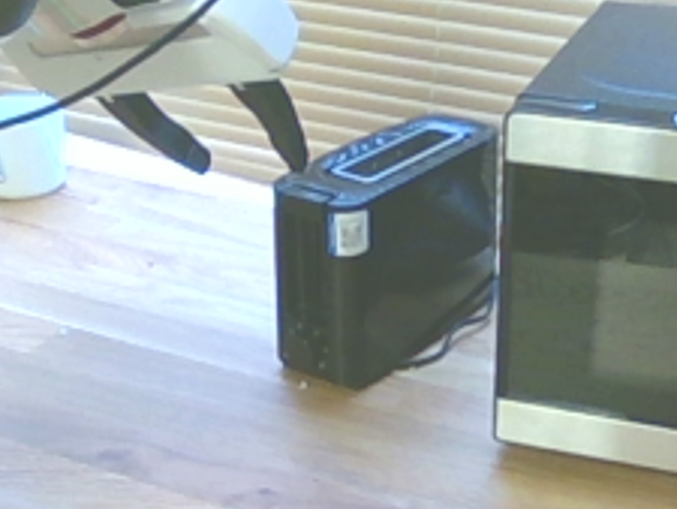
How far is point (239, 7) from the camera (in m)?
0.643
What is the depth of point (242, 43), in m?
0.666
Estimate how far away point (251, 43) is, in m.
0.659
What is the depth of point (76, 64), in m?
0.731
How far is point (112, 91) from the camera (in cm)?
76.0
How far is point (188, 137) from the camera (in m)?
0.811
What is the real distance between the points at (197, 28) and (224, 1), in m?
0.040
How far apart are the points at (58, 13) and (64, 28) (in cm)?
1.1
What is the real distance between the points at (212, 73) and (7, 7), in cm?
17.2
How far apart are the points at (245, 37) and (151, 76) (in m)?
0.094
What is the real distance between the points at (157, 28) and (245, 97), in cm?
6.9
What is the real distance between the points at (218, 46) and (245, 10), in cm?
3.7
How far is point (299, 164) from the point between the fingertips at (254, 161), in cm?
4.8
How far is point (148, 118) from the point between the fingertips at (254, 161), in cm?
7.5
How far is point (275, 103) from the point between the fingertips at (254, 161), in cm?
8.2
